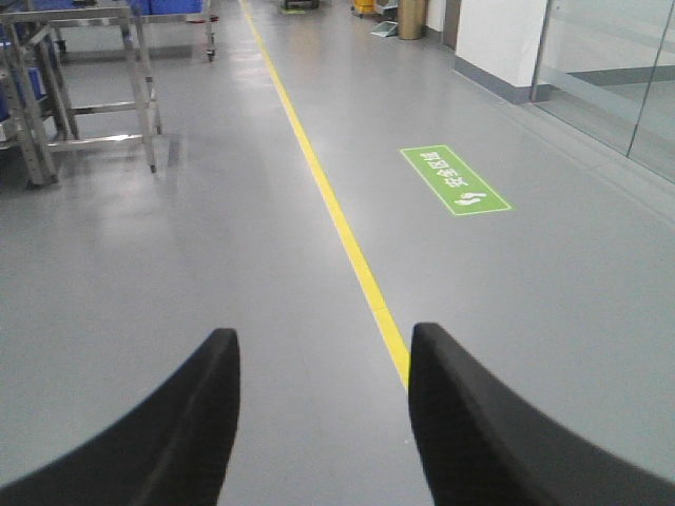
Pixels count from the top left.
Roughly how far is the point at 632,424 from the point at 399,261 in the actual scene? I need it in meters. A rough figure will do.
0.9 meters
What's the distance between the point at 268,333 and the point at 528,306? I need it in meters. A rough figure will do.
0.8 meters
Which sits further from the lens, the point at 632,424 or the point at 446,79?
the point at 446,79
what's the real distance the point at 462,461 to the point at 335,194
I need it in meters. A rough figure will do.
2.3 meters
depth of the point at 399,261
I need it in meters. A rough figure will do.
1.9 meters
Which is the more distant of the point at 268,333 and the point at 335,194?
the point at 335,194
Which of the point at 462,461 and the point at 528,306 is the camera farther from?
the point at 528,306
